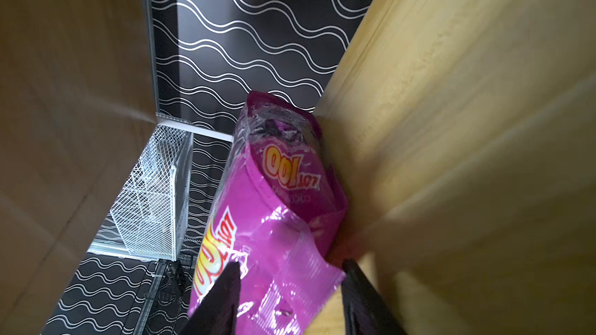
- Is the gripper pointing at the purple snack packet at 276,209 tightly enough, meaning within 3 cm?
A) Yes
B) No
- A
